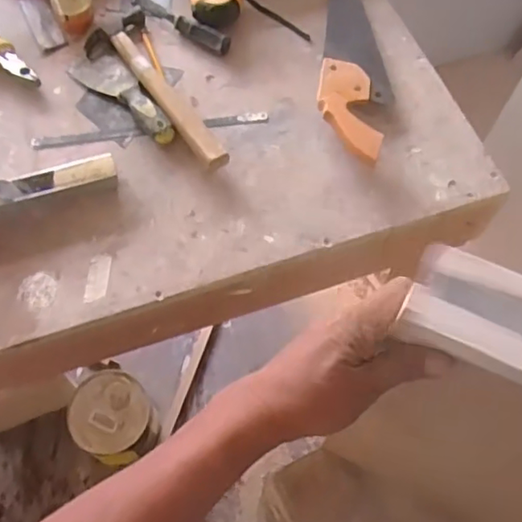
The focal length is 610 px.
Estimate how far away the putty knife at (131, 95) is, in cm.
81.4
